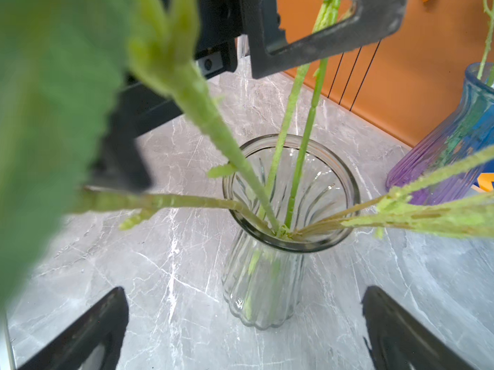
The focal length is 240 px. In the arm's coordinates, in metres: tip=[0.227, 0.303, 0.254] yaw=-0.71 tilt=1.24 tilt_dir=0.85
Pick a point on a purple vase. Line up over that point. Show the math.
Purple vase: at (492, 114)
Going straight down, the gripper lands at: (232, 369)
Error right in the image ~ 0.304 m
Error up in the image ~ 0.207 m
Image right, in the arm's axes = (cos(yaw), sin(yaw)) = (cos(-0.71), sin(-0.71)) = (0.758, -0.652)
Image up, in the arm's axes = (-sin(yaw), cos(yaw)) = (0.652, 0.758)
Move = error right * image right + error up * image up = 0.304 * (0.758, -0.652) + 0.207 * (0.652, 0.758) = (0.365, -0.041) m
Goal = tip + move = (0.227, 0.303) + (0.365, -0.041) = (0.592, 0.262) m
Length of the move = sqrt(0.365**2 + (-0.041)**2) = 0.367 m
Lined up before moving (within 0.02 m)? 0.367 >= 0.02, so no
